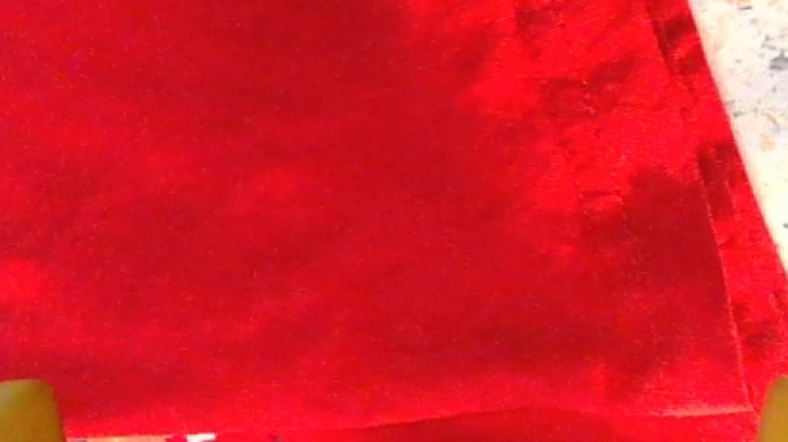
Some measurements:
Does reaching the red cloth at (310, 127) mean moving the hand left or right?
Pretty sure it's left.
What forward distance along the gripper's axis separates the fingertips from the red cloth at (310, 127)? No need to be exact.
Around 0.08 m forward.
